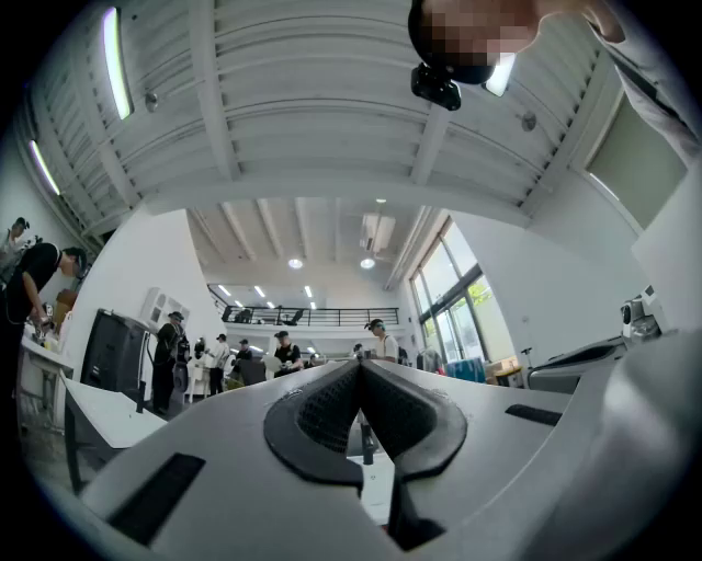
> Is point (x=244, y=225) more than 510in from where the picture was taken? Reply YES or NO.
NO
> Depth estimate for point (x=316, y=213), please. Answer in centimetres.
540.6cm
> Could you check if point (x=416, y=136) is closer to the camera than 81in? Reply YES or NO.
YES
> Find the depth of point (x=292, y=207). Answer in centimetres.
522.3cm
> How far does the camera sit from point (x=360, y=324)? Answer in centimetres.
640.5cm
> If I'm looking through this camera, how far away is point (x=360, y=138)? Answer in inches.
47.9in
